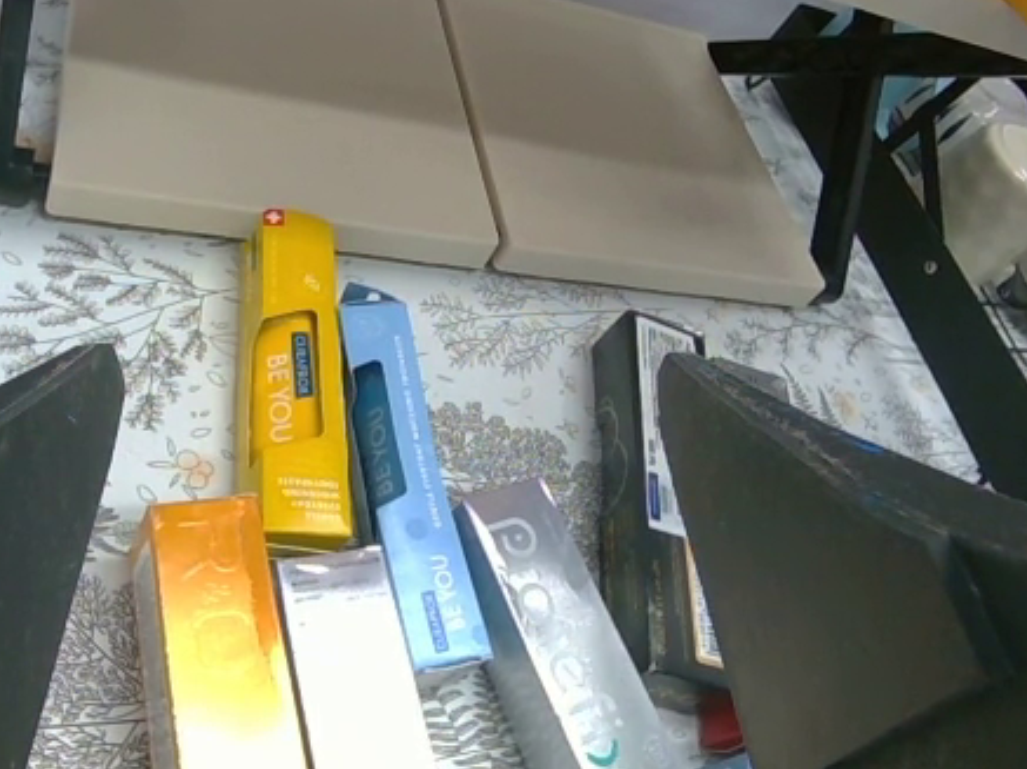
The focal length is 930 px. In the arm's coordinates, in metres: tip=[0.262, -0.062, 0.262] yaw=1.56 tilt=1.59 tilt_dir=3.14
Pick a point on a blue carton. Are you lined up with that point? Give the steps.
Blue carton: pixel (442, 626)
Spot straight below the gripper: (127, 735)
Gap right in the picture ≈ 0.103 m
Gap up in the picture ≈ 0.039 m
Picture right, in the arm's axes = (cos(yaw), sin(yaw)) = (cos(1.56), sin(1.56)) = (0.011, 1.000)
Picture up, in the arm's axes = (-sin(yaw), cos(yaw)) = (-1.000, 0.011)
Move = gap right × picture right + gap up × picture up = 0.103 × (0.011, 1.000) + 0.039 × (-1.000, 0.011) = (-0.038, 0.103) m
Goal = tip + move = (0.262, -0.062) + (-0.038, 0.103) = (0.224, 0.041) m
Length of the move = √((-0.038)² + 0.103²) = 0.110 m
Lined up (within 0.02 m)? 0.110 ≥ 0.02, so no
